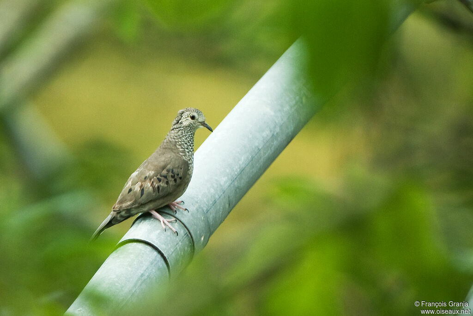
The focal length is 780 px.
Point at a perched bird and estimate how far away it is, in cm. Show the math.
Position in the image: (160, 174)
Endpoints: (93, 239), (203, 115)
Span in pixels = √((203 - 93)² + (239 - 115)²) = 166 px
True span ≈ 16.3 cm
Distance = focal length · true span / span in pixels = 780 · 16.3 / 166 = 76.6 cm
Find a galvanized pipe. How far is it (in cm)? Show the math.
Position in the image: (210, 183)
Endpoints: (94, 314), (397, 3)
Span in pixels = √((397 - 94)² + (314 - 3)²) = 434 px
True span ≈ 36.3 cm
Distance = focal length · true span / span in pixels = 780 · 36.3 / 434 = 65.2 cm
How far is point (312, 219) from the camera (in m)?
0.430
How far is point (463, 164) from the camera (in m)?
0.566
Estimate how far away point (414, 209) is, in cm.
41.5
